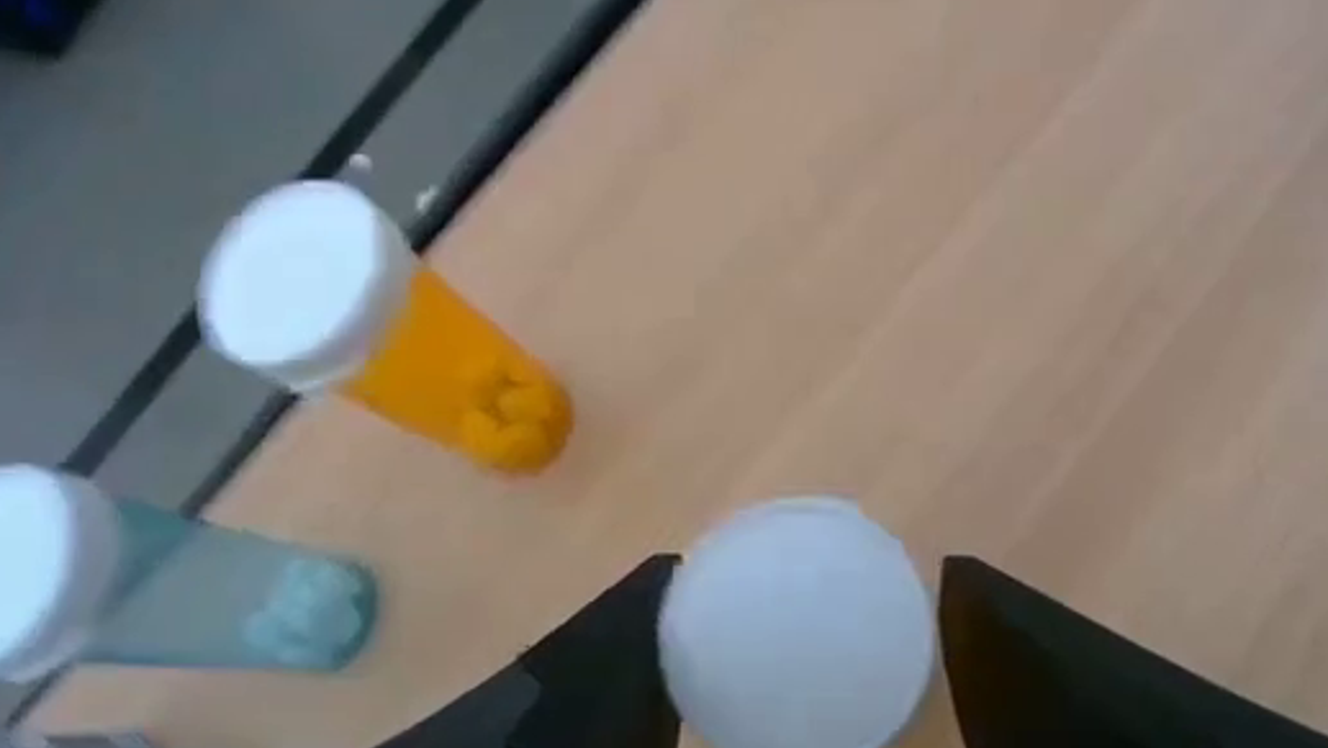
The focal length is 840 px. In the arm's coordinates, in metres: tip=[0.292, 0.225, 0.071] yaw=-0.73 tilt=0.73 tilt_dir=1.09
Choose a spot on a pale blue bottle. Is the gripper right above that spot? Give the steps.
Pale blue bottle: pixel (122, 595)
Where the gripper would land: (818, 606)
Offset right in the image ≈ -0.087 m
Offset up in the image ≈ 0.001 m
Image right, in the arm's axes = (cos(yaw), sin(yaw)) = (cos(-0.73), sin(-0.73)) = (0.745, -0.667)
Image up, in the arm's axes = (-sin(yaw), cos(yaw)) = (0.667, 0.745)
Move = offset right · image right + offset up · image up = -0.087 · (0.745, -0.667) + 0.001 · (0.667, 0.745) = (-0.064, 0.059) m
Target = tip + move = (0.292, 0.225) + (-0.064, 0.059) = (0.228, 0.284) m
Distance to move = √((-0.064)² + 0.059²) = 0.087 m
Lined up (within 0.02 m)? 0.087 ≥ 0.02, so no
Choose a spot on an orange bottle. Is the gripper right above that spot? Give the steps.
Orange bottle: pixel (401, 350)
Where the gripper would land: (818, 606)
Offset right in the image ≈ -0.052 m
Offset up in the image ≈ 0.033 m
Image right, in the arm's axes = (cos(yaw), sin(yaw)) = (cos(-0.73), sin(-0.73)) = (0.745, -0.667)
Image up, in the arm's axes = (-sin(yaw), cos(yaw)) = (0.667, 0.745)
Move = offset right · image right + offset up · image up = -0.052 · (0.745, -0.667) + 0.033 · (0.667, 0.745) = (-0.017, 0.059) m
Target = tip + move = (0.292, 0.225) + (-0.017, 0.059) = (0.275, 0.284) m
Distance to move = √((-0.017)² + 0.059²) = 0.061 m
Lined up (within 0.02 m)? 0.061 ≥ 0.02, so no
